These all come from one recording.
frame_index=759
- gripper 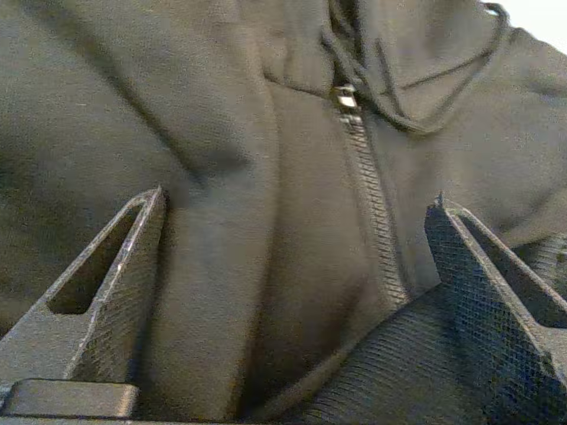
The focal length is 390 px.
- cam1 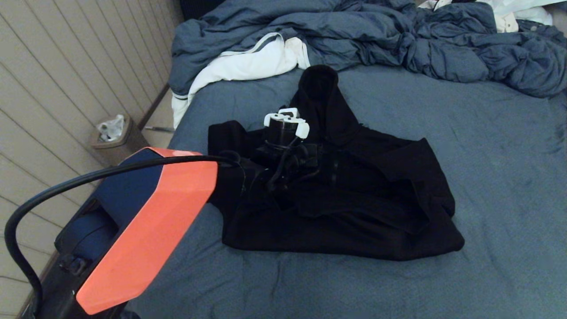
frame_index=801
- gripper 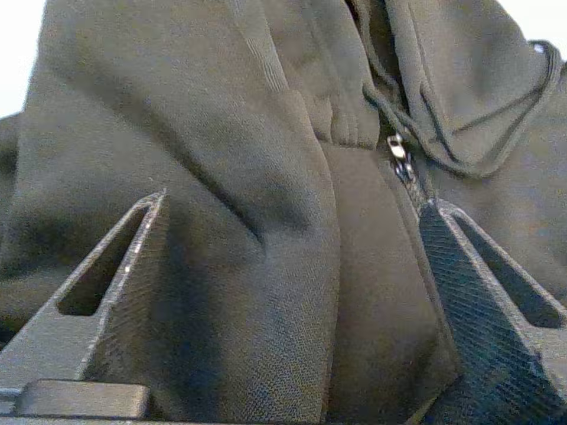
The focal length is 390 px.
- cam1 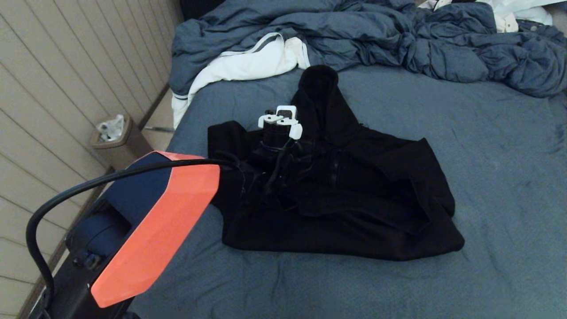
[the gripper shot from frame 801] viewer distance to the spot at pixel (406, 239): 18.6 centimetres
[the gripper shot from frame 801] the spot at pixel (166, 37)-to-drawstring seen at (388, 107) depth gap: 7.5 centimetres
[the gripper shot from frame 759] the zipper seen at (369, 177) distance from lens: 19.7 centimetres
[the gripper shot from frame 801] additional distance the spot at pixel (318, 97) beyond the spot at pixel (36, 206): 6.5 centimetres
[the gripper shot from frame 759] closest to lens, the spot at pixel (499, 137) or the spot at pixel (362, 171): The spot at pixel (362, 171)
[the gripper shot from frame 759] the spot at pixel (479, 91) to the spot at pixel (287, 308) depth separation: 7.5 centimetres
